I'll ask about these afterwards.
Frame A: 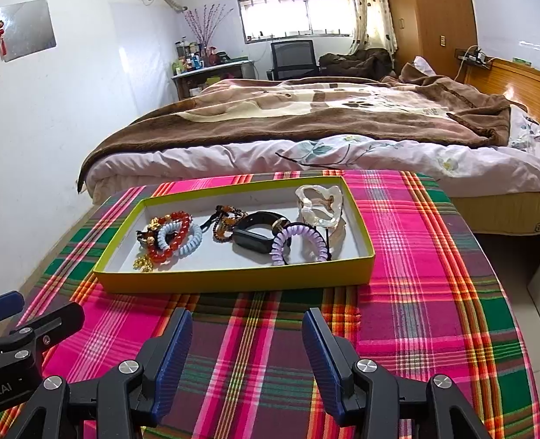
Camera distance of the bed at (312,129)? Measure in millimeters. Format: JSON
{"answer_mm": 754}
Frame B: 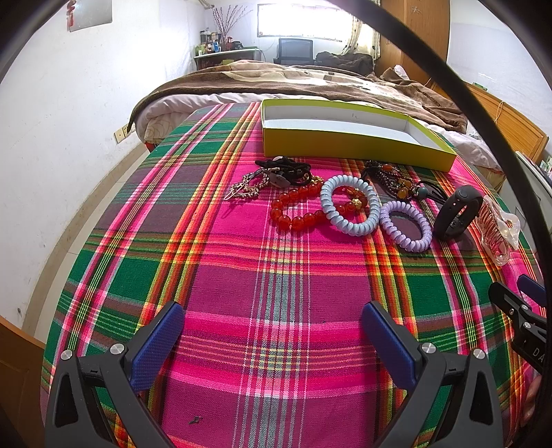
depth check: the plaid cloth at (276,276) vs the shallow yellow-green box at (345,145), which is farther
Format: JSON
{"answer": "shallow yellow-green box"}
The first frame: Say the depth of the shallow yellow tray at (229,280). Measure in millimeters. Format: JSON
{"answer_mm": 226}
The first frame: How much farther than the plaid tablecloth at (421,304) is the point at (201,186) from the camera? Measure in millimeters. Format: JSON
{"answer_mm": 231}
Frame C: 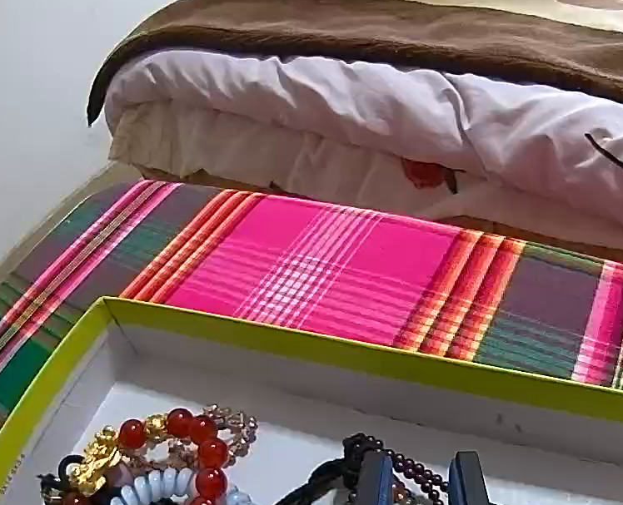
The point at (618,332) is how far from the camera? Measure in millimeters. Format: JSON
{"answer_mm": 170}
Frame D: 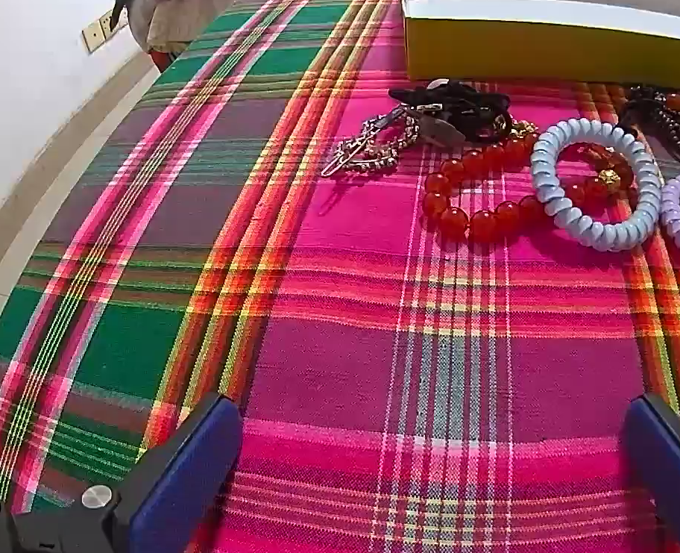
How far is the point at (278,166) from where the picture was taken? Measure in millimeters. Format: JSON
{"answer_mm": 187}
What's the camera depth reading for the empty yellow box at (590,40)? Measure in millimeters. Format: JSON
{"answer_mm": 178}
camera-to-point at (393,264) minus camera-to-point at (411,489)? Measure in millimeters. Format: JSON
{"answer_mm": 44}
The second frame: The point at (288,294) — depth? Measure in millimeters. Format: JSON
{"answer_mm": 122}
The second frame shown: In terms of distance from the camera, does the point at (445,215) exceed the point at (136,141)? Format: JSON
{"answer": false}
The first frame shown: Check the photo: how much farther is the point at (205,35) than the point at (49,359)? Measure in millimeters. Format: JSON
{"answer_mm": 2192}
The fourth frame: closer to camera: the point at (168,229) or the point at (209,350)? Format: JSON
{"answer": "point at (209,350)"}
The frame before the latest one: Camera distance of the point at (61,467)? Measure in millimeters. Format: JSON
{"answer_mm": 155}
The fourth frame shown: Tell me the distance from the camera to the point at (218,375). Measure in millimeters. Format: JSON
{"answer_mm": 132}
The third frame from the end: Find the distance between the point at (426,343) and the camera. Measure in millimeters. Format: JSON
{"answer_mm": 64}
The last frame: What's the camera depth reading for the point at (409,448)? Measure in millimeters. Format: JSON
{"answer_mm": 109}
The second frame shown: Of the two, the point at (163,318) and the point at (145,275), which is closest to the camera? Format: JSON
{"answer": "point at (163,318)"}
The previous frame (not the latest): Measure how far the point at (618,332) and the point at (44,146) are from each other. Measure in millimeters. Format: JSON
{"answer_mm": 1406}
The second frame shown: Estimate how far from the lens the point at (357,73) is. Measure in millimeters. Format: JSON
{"answer_mm": 1694}
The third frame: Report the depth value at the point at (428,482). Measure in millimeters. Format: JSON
{"answer_mm": 130}
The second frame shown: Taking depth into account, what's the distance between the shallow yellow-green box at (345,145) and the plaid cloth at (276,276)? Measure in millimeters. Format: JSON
{"answer_mm": 169}
